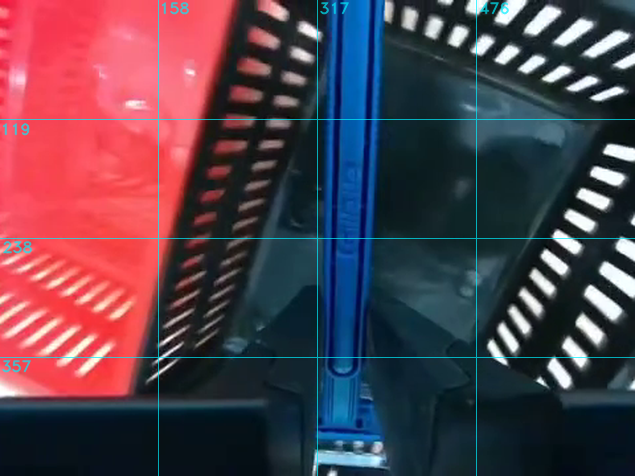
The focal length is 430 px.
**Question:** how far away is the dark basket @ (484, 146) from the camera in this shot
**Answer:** about 5.3 inches

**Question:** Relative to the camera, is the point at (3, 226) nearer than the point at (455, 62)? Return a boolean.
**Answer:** false

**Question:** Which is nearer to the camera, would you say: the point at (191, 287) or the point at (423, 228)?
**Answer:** the point at (191, 287)

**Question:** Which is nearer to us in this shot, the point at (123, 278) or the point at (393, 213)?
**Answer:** the point at (393, 213)

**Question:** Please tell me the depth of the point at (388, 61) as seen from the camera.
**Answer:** about 5.2 inches

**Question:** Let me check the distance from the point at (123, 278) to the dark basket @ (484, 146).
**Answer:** about 5.7 inches

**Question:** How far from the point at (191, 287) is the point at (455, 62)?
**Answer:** about 4.0 inches

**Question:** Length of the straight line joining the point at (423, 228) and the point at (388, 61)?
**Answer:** about 2.1 inches

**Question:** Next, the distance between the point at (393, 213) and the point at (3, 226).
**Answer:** about 6.3 inches

